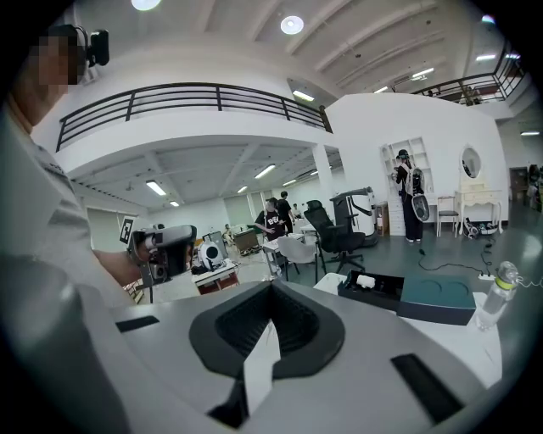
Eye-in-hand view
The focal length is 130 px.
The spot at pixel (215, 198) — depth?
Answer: 5.942 metres.
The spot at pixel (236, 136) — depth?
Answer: 1.751 metres.
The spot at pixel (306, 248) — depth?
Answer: 1.330 metres.
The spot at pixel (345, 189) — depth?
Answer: 5.167 metres.
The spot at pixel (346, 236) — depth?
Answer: 1.684 metres.
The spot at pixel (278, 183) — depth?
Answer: 6.014 metres.
